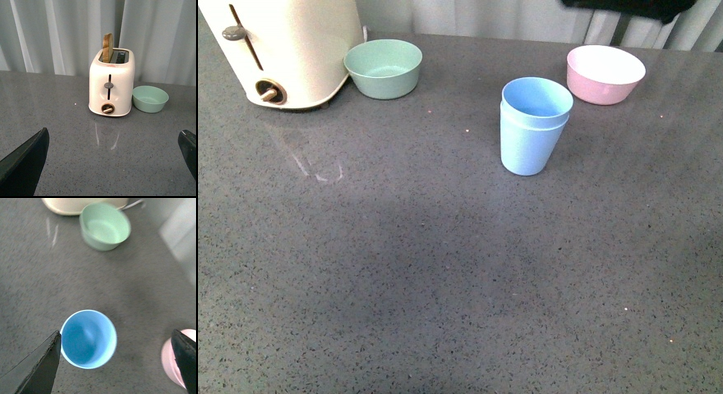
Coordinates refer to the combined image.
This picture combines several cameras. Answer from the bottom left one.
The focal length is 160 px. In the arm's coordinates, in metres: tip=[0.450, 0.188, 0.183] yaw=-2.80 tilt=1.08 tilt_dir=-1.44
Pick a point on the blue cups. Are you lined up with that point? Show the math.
Blue cups: pixel (89, 338)
Going straight down, the gripper lands at: (68, 363)
Gap right in the image ≈ 0.046 m
Gap up in the image ≈ 0.054 m
Image right, in the arm's axes = (cos(yaw), sin(yaw)) = (cos(-2.80), sin(-2.80)) = (-0.942, -0.335)
Image up, in the arm's axes = (-sin(yaw), cos(yaw)) = (0.335, -0.942)
Move = gap right × image right + gap up × image up = 0.046 × (-0.942, -0.335) + 0.054 × (0.335, -0.942) = (-0.025, -0.066) m
Target = tip + move = (0.450, 0.188) + (-0.025, -0.066) = (0.425, 0.122) m
Length of the move = √((-0.025)² + (-0.066)²) = 0.071 m
Lined up (within 0.02 m)? 0.071 ≥ 0.02, so no
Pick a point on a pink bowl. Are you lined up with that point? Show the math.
Pink bowl: pixel (168, 359)
Going straight down, the gripper lands at: (68, 363)
Gap right in the image ≈ 0.202 m
Gap up in the image ≈ 0.024 m
Image right, in the arm's axes = (cos(yaw), sin(yaw)) = (cos(-2.80), sin(-2.80)) = (-0.942, -0.335)
Image up, in the arm's axes = (-sin(yaw), cos(yaw)) = (0.335, -0.942)
Move = gap right × image right + gap up × image up = 0.202 × (-0.942, -0.335) + 0.024 × (0.335, -0.942) = (-0.182, -0.090) m
Target = tip + move = (0.450, 0.188) + (-0.182, -0.090) = (0.268, 0.098) m
Length of the move = √((-0.182)² + (-0.090)²) = 0.203 m
Lined up (within 0.02 m)? 0.203 ≥ 0.02, so no
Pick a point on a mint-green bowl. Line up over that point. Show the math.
Mint-green bowl: pixel (105, 225)
Going straight down, the gripper lands at: (68, 363)
Gap right in the image ≈ 0.062 m
Gap up in the image ≈ 0.344 m
Image right, in the arm's axes = (cos(yaw), sin(yaw)) = (cos(-2.80), sin(-2.80)) = (-0.942, -0.335)
Image up, in the arm's axes = (-sin(yaw), cos(yaw)) = (0.335, -0.942)
Move = gap right × image right + gap up × image up = 0.062 × (-0.942, -0.335) + 0.344 × (0.335, -0.942) = (0.057, -0.345) m
Target = tip + move = (0.450, 0.188) + (0.057, -0.345) = (0.507, -0.157) m
Length of the move = √(0.057² + (-0.345)²) = 0.350 m
Already lined up (within 0.02 m)? 0.350 ≥ 0.02, so no
